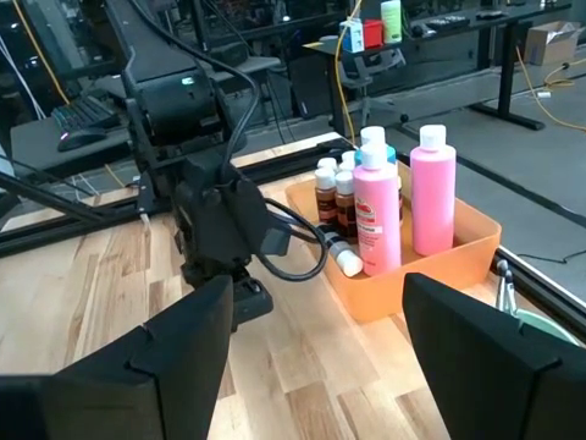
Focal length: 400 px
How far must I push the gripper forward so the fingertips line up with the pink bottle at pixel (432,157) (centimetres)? approximately 34.2 cm
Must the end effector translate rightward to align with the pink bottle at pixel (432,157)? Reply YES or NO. YES
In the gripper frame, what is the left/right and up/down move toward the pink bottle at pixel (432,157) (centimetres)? 15.1 cm to the right, 3.4 cm down
